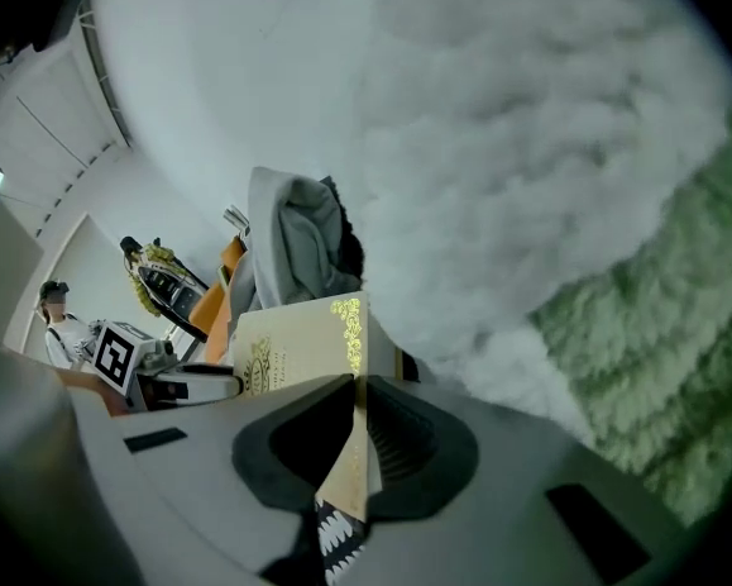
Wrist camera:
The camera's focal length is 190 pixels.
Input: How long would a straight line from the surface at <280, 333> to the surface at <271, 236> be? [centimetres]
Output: 13.1
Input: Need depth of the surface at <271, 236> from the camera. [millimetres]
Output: 218
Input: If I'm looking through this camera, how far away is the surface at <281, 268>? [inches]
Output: 9.3
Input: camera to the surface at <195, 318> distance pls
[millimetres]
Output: 865
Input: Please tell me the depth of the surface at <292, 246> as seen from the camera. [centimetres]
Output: 23.8
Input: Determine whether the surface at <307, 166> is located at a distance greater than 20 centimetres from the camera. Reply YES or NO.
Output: YES
